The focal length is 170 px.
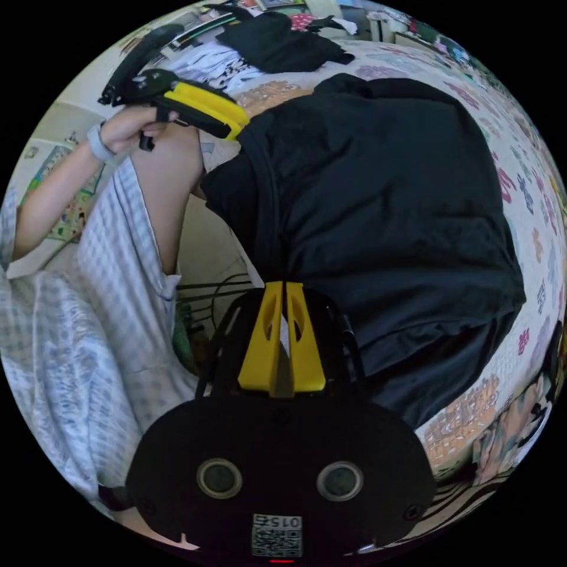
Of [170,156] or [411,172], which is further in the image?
[170,156]

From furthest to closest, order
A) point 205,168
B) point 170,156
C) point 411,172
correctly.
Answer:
point 205,168, point 170,156, point 411,172

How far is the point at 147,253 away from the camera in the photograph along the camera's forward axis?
17.8cm

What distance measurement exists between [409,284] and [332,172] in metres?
0.152

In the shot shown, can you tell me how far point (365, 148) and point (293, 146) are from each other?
0.314 feet

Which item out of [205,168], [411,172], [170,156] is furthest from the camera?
[205,168]

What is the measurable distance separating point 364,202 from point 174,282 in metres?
0.272

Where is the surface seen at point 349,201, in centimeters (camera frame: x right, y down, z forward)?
(7.2, -9.7, 16.2)

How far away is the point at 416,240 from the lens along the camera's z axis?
0.144 m

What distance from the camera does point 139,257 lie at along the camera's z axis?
169 millimetres

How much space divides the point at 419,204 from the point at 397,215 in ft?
0.121

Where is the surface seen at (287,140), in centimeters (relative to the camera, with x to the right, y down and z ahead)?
(0.5, -20.3, 17.6)

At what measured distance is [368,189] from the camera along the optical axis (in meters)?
0.157

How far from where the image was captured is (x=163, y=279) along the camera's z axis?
0.647 ft

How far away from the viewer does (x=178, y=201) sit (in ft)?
0.721

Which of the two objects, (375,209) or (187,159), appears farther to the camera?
(187,159)

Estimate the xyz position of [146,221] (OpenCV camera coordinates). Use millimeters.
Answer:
(-194, -94, 175)

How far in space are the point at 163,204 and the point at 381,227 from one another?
300 millimetres

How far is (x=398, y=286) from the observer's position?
144 millimetres

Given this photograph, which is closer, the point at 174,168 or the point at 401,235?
the point at 401,235

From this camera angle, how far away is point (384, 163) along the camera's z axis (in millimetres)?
149

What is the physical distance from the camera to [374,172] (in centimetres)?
15.4

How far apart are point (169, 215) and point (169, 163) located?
0.302 ft
